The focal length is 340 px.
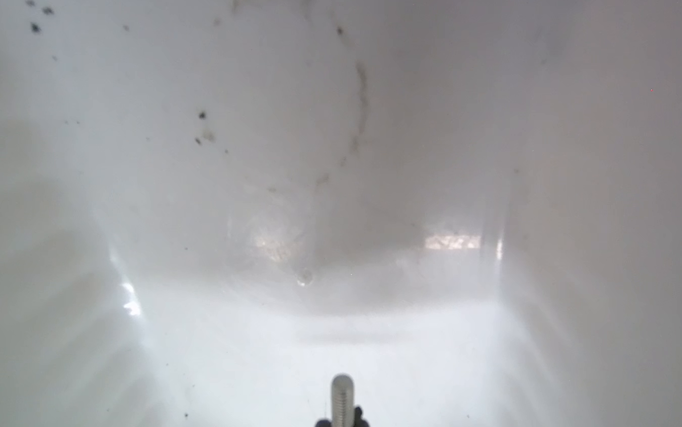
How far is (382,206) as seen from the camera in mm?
104

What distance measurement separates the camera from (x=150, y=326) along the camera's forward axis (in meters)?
0.125

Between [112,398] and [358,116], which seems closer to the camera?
[358,116]

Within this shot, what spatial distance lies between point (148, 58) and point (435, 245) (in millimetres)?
94

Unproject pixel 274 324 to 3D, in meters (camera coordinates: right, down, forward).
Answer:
(-0.025, 0.039, 0.123)

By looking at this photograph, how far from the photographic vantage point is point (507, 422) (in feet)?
0.401

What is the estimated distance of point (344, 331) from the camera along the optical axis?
0.402 ft

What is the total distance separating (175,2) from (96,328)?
0.102m

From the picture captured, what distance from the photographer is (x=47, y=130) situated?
98mm

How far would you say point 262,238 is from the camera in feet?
0.362

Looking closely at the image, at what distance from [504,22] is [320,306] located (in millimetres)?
92

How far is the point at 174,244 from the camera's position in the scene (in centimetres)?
11.2

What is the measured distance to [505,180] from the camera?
0.099m

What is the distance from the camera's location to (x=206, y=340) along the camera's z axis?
0.418 ft

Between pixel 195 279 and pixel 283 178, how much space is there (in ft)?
0.158

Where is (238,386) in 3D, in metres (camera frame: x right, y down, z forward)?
(-0.043, 0.067, 0.136)

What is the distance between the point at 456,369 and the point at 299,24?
117 millimetres

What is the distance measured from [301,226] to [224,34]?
5.3cm

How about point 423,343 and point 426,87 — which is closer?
point 426,87

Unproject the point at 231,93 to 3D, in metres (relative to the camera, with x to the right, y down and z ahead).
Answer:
(-0.030, -0.030, 0.094)

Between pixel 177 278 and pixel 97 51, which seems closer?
pixel 97 51
